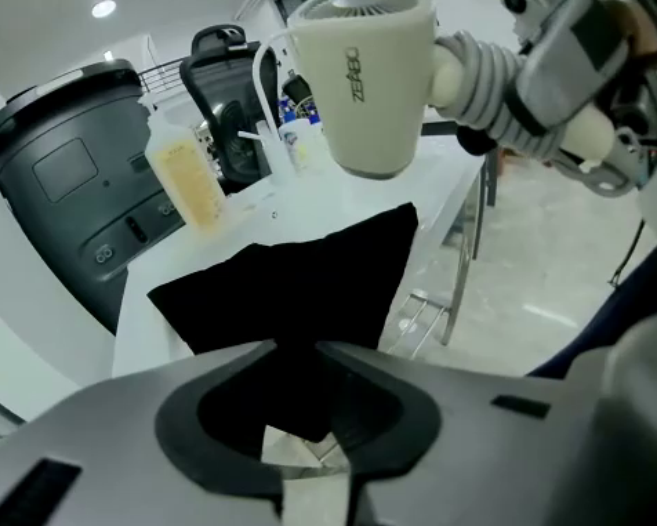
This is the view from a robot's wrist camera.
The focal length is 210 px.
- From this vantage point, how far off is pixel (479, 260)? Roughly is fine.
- 1.17 m
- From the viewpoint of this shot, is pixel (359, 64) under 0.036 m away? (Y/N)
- N
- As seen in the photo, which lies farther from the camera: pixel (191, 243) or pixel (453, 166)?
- Pixel (191, 243)
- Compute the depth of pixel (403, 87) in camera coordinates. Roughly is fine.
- 0.08 m
